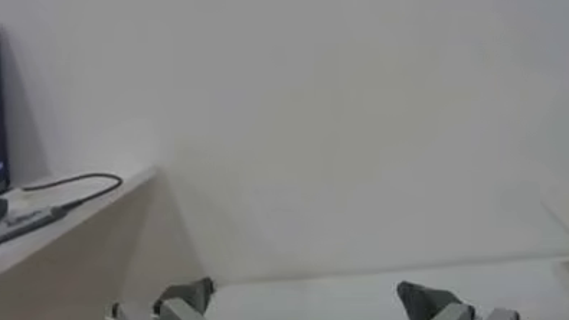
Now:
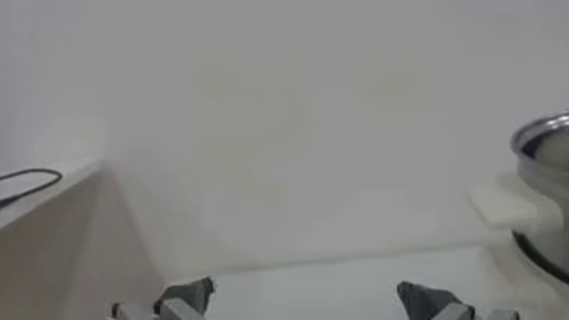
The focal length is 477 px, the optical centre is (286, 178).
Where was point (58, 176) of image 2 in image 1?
[119, 181]
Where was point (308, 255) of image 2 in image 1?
[360, 264]
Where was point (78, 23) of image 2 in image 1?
[137, 31]
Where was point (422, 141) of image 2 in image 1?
[481, 150]
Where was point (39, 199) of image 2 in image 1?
[101, 203]
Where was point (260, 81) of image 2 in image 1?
[314, 88]
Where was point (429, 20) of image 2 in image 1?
[491, 26]
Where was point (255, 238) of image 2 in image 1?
[307, 245]
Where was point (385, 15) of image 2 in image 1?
[444, 21]
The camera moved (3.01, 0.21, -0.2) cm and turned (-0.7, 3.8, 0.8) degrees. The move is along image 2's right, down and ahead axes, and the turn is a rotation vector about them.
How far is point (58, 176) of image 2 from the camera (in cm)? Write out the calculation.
Match in image 1: (119, 181)
Lens distortion: small
Without the rotation = (119, 181) rotated by (0.7, -3.8, -0.8) degrees = (83, 178)
Parallax in x = 83 − 58 = 25 px
Pixels from centre = 83 − 286 = -203 px
Depth = (focal length × move right − pixels from centre × move ahead) ÷ parallax = (477 × 3.01 − (-203) × (-0.2)) ÷ 25 = (1435.77 − 40.6) ÷ 25 = 1395.17 ÷ 25 = 55.8 cm
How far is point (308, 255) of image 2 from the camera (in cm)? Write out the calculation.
Match in image 1: (360, 264)
Lens distortion: small
Without the rotation = (360, 264) rotated by (0.7, -3.8, -0.8) degrees = (329, 257)
Parallax in x = 329 − 308 = 21 px
Pixels from centre = 329 − 286 = 43 px
Depth = (focal length × move right − pixels from centre × move ahead) ÷ parallax = (477 × 3.01 − 43 × (-0.2)) ÷ 21 = (1435.77 − (-8.6)) ÷ 21 = 1444.37 ÷ 21 = 68.8 cm
